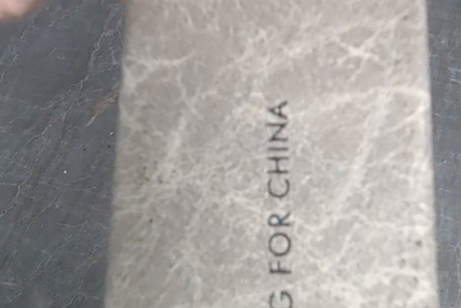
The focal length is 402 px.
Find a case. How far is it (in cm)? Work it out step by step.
Pixel: (199, 203)
Edges: (112, 227), (435, 235)
Span in the image = sqrt((435 - 112)^2 + (235 - 227)^2) = 323 px
Physical span: about 6.3 cm
Distance from the camera = focal length * physical span / span in the image = 402 * 6.3 / 323 = 7.8 cm
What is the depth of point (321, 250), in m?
0.078
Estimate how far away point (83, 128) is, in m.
0.339
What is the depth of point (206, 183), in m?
0.080
